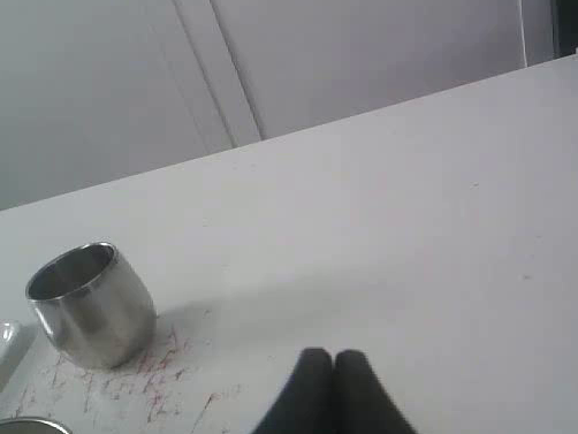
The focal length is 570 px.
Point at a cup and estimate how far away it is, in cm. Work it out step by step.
Pixel: (91, 304)
Edges: (58, 255), (128, 360)
Span in the image = √((128 - 58)² + (360 - 255)²) = 126 px
True span ≈ 9.6 cm
Depth = focal length × true span / span in the image = 570 × 9.6 / 126 = 43.4 cm
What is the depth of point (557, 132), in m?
0.576
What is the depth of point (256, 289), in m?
0.485
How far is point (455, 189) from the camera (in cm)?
53.8
